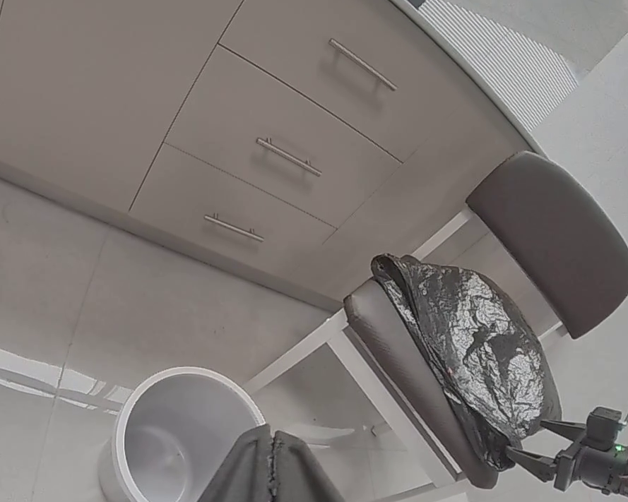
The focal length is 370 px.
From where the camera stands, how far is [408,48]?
1.927 ft

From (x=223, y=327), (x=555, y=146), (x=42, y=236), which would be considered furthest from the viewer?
(x=555, y=146)

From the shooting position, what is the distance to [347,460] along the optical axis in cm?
88.6

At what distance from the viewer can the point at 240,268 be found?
1.023 metres

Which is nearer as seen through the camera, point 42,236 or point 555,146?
point 42,236

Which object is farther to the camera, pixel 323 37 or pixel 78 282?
pixel 78 282

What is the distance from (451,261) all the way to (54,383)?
40.27 inches

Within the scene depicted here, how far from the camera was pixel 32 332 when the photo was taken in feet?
1.863

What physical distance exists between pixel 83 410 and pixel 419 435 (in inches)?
23.03

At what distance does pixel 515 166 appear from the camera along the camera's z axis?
700 mm

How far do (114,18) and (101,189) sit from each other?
0.371 metres

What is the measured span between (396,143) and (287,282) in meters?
0.511

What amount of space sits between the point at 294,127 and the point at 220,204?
24.6cm

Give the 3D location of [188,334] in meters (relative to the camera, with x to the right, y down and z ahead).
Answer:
(-0.292, 0.199, 0.819)

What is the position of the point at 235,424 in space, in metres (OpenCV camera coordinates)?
(-0.121, 0.281, 0.546)

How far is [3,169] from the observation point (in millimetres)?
662

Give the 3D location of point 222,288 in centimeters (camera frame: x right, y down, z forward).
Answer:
(-25.0, 10.4, 98.3)

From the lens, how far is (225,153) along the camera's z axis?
27.40 inches

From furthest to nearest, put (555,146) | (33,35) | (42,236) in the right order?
(555,146) → (42,236) → (33,35)

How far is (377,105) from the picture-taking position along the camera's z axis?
0.665 metres

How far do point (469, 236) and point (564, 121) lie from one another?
79.7 cm

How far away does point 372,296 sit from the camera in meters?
0.563

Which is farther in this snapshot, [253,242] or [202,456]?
[253,242]
